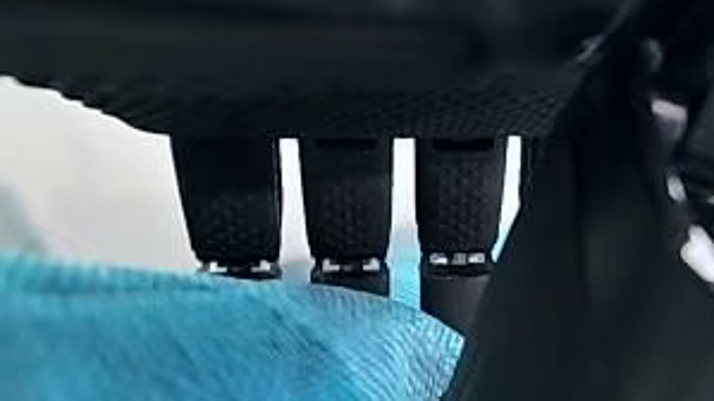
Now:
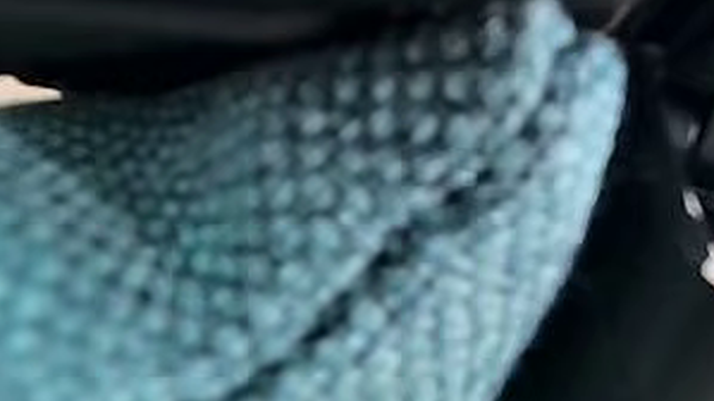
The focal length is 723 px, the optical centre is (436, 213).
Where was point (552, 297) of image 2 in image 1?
moved
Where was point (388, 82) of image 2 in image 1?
moved
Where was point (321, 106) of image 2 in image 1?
moved
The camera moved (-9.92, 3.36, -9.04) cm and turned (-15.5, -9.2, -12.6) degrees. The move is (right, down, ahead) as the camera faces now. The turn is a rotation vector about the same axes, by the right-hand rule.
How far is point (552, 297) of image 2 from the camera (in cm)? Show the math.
Match in image 1: it moved, so can't triangulate
Depth ≈ 6.3 cm
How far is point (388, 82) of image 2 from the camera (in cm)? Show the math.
Match in image 1: it moved, so can't triangulate
Depth ≈ 5.9 cm
